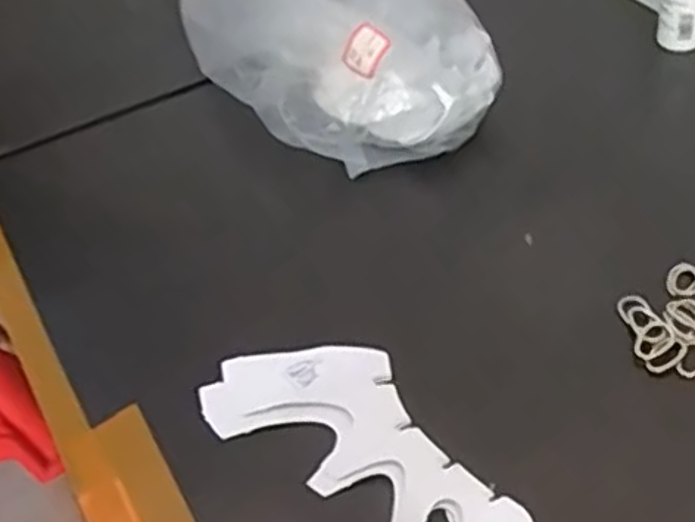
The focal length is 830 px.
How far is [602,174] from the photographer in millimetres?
751

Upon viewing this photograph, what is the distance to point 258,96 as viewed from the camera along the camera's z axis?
2.162ft

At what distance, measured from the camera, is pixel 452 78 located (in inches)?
25.44

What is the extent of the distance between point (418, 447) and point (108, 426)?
0.183 meters

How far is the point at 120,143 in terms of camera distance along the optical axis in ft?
2.351

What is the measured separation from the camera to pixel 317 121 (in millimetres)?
615

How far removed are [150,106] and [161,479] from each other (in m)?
0.335

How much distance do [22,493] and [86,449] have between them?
928 millimetres

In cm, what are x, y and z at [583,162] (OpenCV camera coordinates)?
(22.1, -9.0, 74.3)

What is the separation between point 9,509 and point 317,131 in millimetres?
982

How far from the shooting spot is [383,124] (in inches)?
24.00

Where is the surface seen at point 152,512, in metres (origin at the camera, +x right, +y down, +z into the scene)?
(-0.115, 0.155, 0.526)

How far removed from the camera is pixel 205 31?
705 millimetres

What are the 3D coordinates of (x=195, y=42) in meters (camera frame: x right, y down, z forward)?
(-0.115, -0.174, 0.714)

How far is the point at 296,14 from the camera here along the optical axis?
24.45 inches

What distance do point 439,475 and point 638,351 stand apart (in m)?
0.142

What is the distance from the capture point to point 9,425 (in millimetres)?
1270

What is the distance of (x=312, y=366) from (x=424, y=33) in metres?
0.317

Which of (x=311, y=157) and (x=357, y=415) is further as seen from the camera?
(x=311, y=157)
